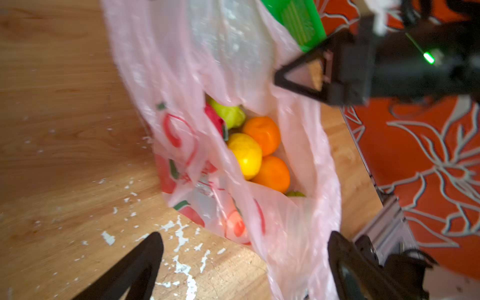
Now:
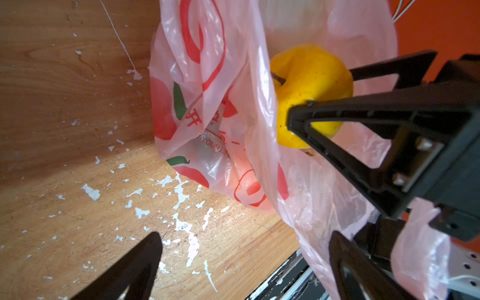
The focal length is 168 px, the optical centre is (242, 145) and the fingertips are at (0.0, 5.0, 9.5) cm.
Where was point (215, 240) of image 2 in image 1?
[212, 283]
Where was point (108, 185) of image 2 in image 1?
[121, 231]
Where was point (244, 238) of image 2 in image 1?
[240, 281]
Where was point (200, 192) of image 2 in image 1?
[198, 235]
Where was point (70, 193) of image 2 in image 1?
[93, 239]
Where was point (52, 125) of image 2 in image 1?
[85, 184]
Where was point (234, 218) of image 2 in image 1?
[231, 260]
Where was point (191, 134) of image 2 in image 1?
[186, 188]
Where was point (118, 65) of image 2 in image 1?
[136, 135]
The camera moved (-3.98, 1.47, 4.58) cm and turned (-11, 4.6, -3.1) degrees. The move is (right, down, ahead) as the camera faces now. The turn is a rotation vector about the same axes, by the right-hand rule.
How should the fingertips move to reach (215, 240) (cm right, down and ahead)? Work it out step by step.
In image 1: (212, 283)
Lens distortion: small
Corrected for the turn = (212, 283) rotated by (11, -4.6, 3.1) degrees = (197, 236)
Shift in x = 197 - 215 = -18 px
Pixels from centre = 197 - 242 = -45 px
Depth = (focal length · move right - pixels from centre · move ahead) / shift = (168 · (-3.98) - (-45) · 4.58) / (-18) = (-668.64 - (-206.1)) / (-18) = -462.54 / (-18) = 25.7 cm
Right of the camera ≈ -4.1 cm
Down from the camera ≈ 13.6 cm
From the fingertips = (right, down, depth) - fingertips = (-4.1, 13.6, 25.7) - (0.0, 5.0, 9.5) = (-4.1, 8.6, 16.2) cm
Between the fingers? no
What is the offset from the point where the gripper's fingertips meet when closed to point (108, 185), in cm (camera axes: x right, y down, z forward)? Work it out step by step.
In image 1: (121, 231)
Lens distortion: small
Corrected for the turn = (121, 231) rotated by (11, -4.6, 3.1) degrees = (106, 191)
Shift in y = 191 - 185 = 6 px, too small to triangulate
Depth ≈ 19.5 cm
Right of the camera ≈ -15.6 cm
Down from the camera ≈ 4.4 cm
From the fingertips = (right, down, depth) - fingertips = (-15.6, 4.4, 19.5) - (0.0, 5.0, 9.5) = (-15.6, -0.6, 10.0) cm
Between the fingers? no
